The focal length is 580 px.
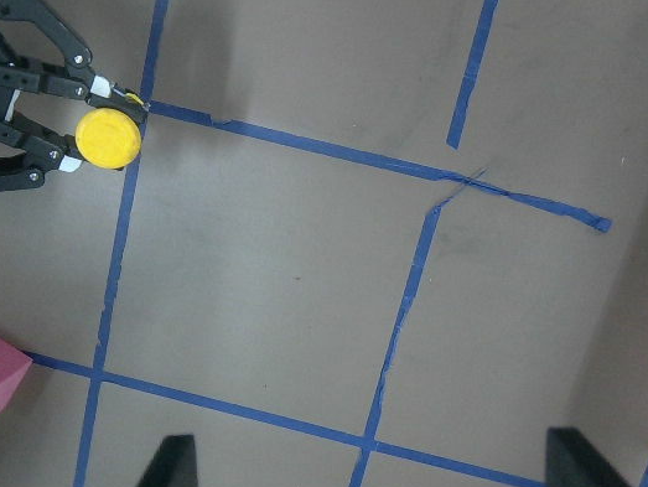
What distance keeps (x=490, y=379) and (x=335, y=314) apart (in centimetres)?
14.0

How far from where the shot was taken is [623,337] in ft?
1.527

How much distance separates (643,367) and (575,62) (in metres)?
0.251

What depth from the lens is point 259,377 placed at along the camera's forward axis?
49.4 centimetres

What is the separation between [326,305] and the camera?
1.566 ft

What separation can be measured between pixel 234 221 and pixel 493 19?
25.2 centimetres

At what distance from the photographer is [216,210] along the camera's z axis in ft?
1.534

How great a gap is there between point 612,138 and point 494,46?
114mm

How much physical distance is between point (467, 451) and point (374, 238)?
0.664 ft

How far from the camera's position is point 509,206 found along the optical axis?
0.451 m

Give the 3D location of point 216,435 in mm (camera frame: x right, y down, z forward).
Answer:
(-95, 169, 508)

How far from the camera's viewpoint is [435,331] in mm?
475

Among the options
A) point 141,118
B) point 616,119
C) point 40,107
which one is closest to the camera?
point 141,118

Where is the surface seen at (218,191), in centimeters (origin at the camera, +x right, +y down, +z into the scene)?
(-8.5, -4.2, 46.4)

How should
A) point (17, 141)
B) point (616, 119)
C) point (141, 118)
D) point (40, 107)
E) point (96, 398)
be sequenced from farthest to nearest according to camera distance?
point (96, 398)
point (40, 107)
point (616, 119)
point (141, 118)
point (17, 141)

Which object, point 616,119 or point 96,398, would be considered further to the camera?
point 96,398

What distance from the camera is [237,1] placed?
0.434 m

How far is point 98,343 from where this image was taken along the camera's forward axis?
19.64 inches

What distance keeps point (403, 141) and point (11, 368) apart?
1.231 ft

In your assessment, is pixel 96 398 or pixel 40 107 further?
pixel 96 398

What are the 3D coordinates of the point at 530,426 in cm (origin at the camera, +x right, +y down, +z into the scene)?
(17.4, 15.5, 48.6)

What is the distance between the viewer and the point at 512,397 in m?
0.482

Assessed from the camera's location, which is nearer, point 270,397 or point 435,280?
point 435,280
